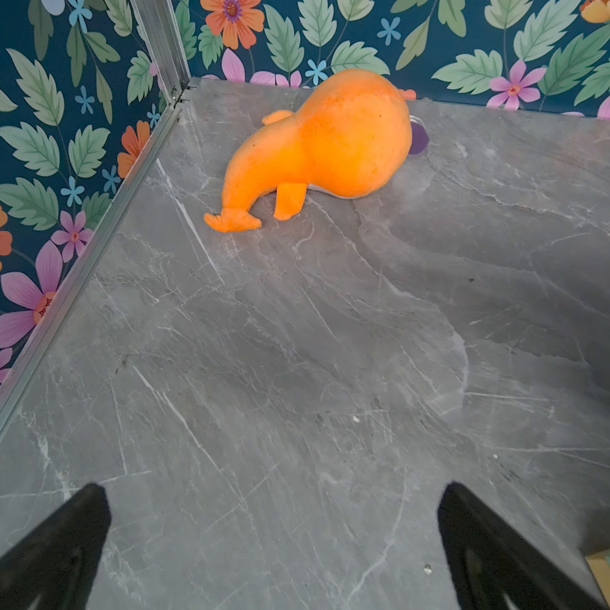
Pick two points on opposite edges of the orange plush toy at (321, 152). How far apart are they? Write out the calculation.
Real span ≈ 22.5 cm
Edge pixels: (207, 224), (404, 101)
Span in the image = √((404 − 207)² + (224 − 101)²) = 232 px
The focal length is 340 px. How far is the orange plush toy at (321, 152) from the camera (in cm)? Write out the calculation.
Depth = focal length × real span ÷ span in the image = 340 × 22.5 ÷ 232 = 33.0 cm
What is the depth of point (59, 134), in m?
0.38
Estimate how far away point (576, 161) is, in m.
0.38
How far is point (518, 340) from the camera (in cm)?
30.2
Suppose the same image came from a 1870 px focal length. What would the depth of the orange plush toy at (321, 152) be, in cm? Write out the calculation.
Depth = focal length × real span ÷ span in the image = 1870 × 22.5 ÷ 232 = 181.4 cm
